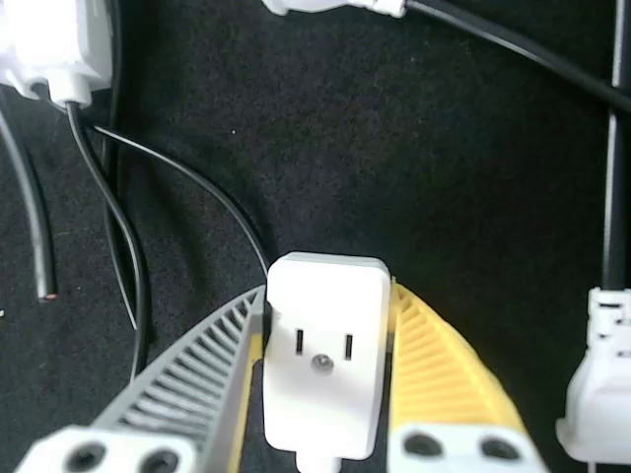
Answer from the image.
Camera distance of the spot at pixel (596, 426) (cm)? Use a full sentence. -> The estimated depth of the spot at pixel (596, 426) from the camera is 10.9 cm.
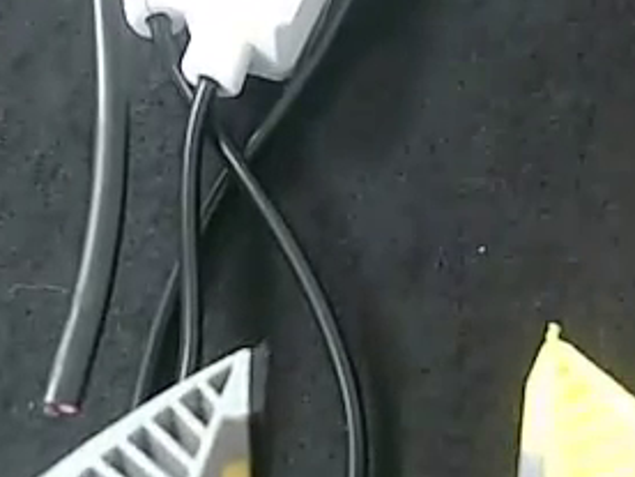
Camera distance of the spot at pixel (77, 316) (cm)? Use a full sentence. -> The estimated depth of the spot at pixel (77, 316) from the camera is 14.0 cm.
